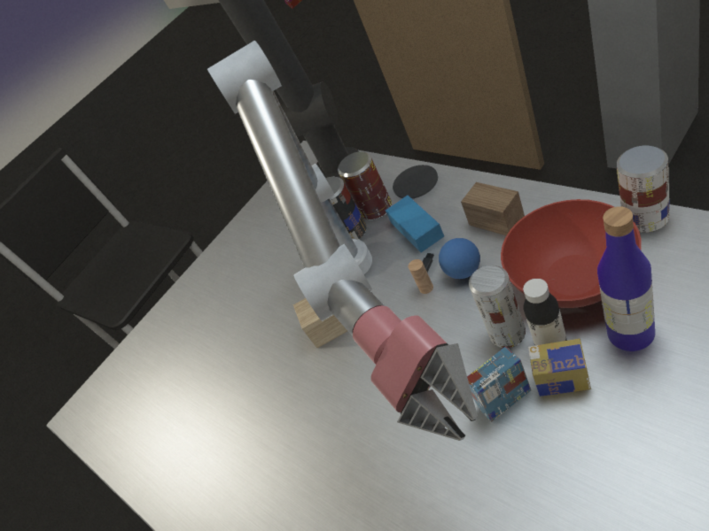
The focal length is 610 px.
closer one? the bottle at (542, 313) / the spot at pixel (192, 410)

bottle at (542, 313)

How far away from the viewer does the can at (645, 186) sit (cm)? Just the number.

85.7

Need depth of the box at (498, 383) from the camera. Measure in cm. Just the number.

78.4

